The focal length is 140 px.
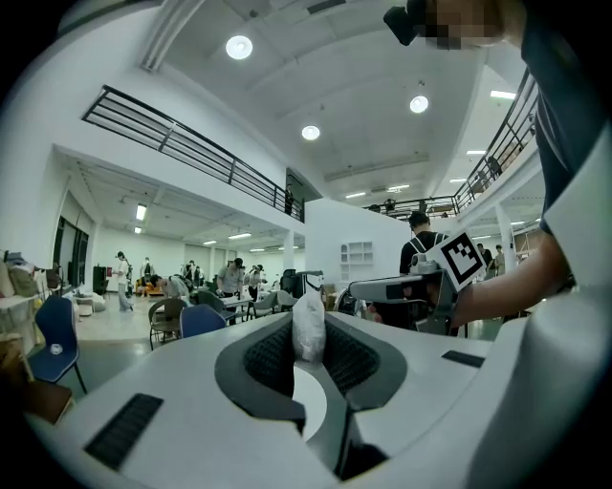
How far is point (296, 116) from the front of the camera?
4.465 meters

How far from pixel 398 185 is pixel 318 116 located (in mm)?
7235

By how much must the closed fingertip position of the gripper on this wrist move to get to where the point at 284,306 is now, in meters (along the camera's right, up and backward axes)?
(-0.388, -1.033, -2.169)

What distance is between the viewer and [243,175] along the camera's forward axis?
12.262 ft

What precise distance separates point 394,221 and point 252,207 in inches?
178.14

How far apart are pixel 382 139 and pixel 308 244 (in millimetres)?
5976

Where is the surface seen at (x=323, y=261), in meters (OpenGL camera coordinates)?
(0.616, -0.745, -5.344)

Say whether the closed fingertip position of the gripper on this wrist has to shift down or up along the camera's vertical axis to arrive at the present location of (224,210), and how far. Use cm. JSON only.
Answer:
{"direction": "up", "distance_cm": 93.9}

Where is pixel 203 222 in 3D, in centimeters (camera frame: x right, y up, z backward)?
(-362.4, 67.5, -438.7)

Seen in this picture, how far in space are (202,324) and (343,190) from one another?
1045.6cm

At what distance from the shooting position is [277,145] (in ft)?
15.846

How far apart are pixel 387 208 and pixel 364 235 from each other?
3.294m

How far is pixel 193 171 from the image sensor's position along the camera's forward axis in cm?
225.4

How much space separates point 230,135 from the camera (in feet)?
10.914

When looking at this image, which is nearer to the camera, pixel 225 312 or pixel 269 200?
pixel 225 312

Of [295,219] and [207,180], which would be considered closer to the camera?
[207,180]

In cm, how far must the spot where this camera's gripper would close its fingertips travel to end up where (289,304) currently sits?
262.5

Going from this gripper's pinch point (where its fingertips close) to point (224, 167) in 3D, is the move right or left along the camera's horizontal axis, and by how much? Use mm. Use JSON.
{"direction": "left", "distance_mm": 2018}

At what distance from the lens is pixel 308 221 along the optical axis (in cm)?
609.9

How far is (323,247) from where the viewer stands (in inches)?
215.56

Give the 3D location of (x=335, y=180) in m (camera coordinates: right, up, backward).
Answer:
(1.785, 3.875, -8.758)

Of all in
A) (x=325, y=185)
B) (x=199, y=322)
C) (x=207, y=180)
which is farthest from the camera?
(x=325, y=185)

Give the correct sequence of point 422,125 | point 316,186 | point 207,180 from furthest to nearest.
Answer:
point 316,186 > point 422,125 > point 207,180

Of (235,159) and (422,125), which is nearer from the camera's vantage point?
(235,159)

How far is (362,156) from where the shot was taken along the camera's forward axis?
659.6 centimetres

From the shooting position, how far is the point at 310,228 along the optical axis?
595.7cm

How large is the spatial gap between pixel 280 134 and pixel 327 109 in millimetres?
2037
